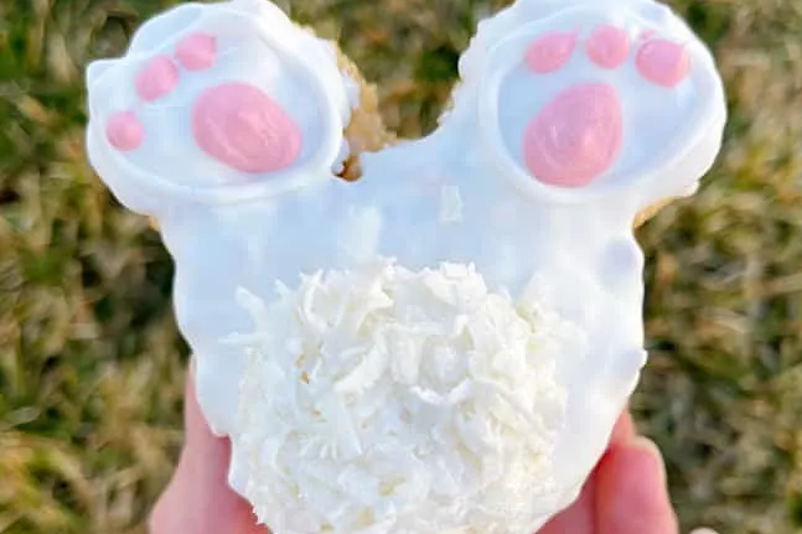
Prompt: Please identify which of the spot at pixel 604,488 and the bunny tail treat at 412,257 is nearest the camera.
Response: the bunny tail treat at 412,257

Prompt: Roughly how far is the spot at pixel 248,237 from the bunny tail treat at 412,257 in the actual scene?
Response: 2.5cm

Prompt: Let me check the distance from the spot at pixel 329,146 to the spot at pixel 604,488.
Response: 9.0cm

Prompt: Give me the range from the camera to the spot at pixel 329,146.
Response: 29.9cm

Prompt: Depth to the spot at pixel 594,229, please.
Response: 30.0cm

Prompt: distance from camera to the spot at pixel 248,237?
Response: 29.8cm

